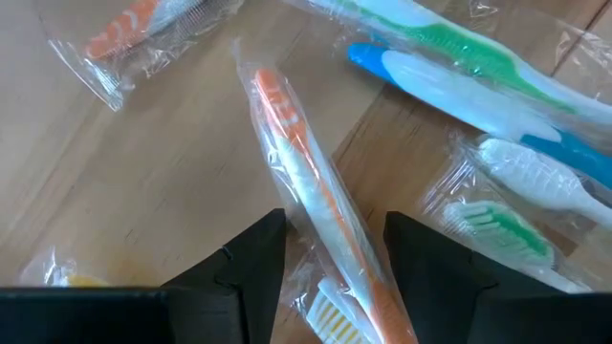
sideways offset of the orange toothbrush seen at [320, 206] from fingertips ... left 6 millimeters
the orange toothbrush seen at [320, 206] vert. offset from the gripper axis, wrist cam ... up 12 millimeters
